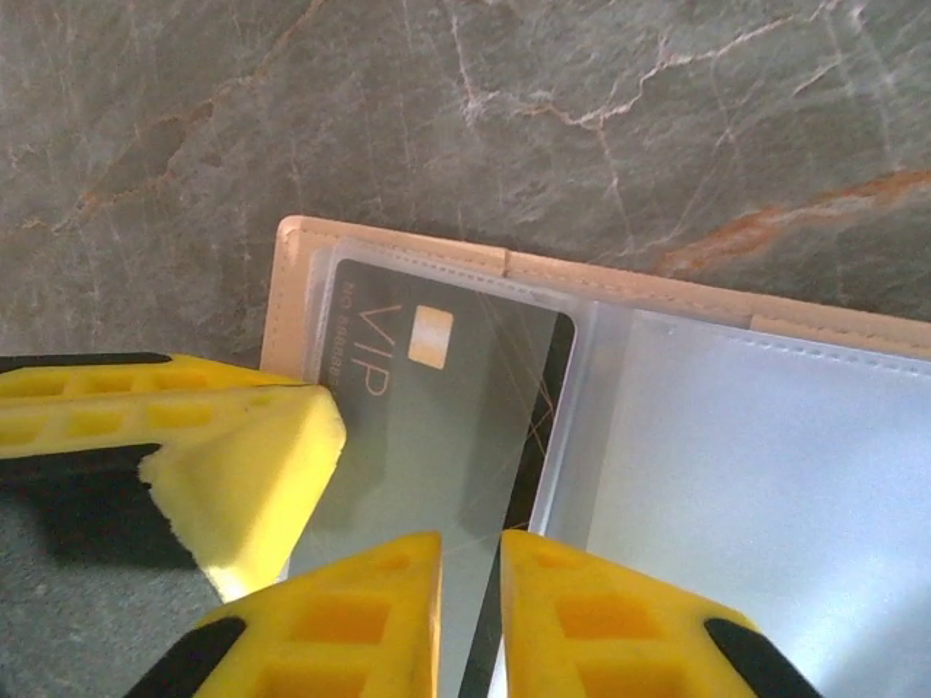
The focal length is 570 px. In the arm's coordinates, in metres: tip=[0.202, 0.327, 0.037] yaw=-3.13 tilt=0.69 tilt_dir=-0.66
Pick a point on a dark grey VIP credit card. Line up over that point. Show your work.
Dark grey VIP credit card: at (444, 374)
Where the gripper would land: (520, 528)
Gap right in the picture ≈ -0.018 m
Gap up in the picture ≈ 0.027 m
Picture right, in the arm's axes = (cos(yaw), sin(yaw)) = (cos(-3.13), sin(-3.13)) = (-1.000, -0.012)
Picture up, in the arm's axes = (-sin(yaw), cos(yaw)) = (0.012, -1.000)
Move = gap right × picture right + gap up × picture up = -0.018 × (-1.000, -0.012) + 0.027 × (0.012, -1.000) = (0.018, -0.027) m
Goal = tip + move = (0.202, 0.327) + (0.018, -0.027) = (0.220, 0.300) m
Distance to move = √(0.018² + (-0.027)²) = 0.032 m
Lined up before the move (within 0.02 m)? 0.032 ≥ 0.02, so no
